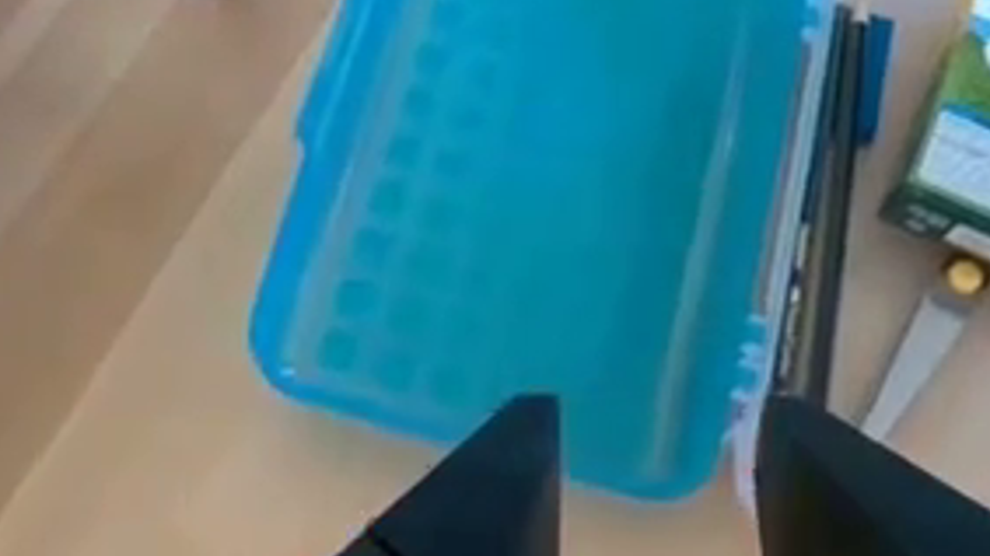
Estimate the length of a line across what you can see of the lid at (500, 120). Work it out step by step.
Real size: about 14.7 cm
Edges: (321, 72), (776, 196)
Size in pixels = sqrt((776 - 321)^2 + (196 - 72)^2) = 472 px
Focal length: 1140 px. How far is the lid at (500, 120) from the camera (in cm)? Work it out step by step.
Distance = focal length * real size / size in pixels = 1140 * 14.7 / 472 = 35.5 cm
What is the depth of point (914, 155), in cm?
34.2
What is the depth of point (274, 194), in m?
0.365
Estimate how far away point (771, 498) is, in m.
0.100
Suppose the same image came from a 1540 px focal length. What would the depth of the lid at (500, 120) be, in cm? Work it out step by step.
Distance = focal length * real size / size in pixels = 1540 * 14.7 / 472 = 48.0 cm
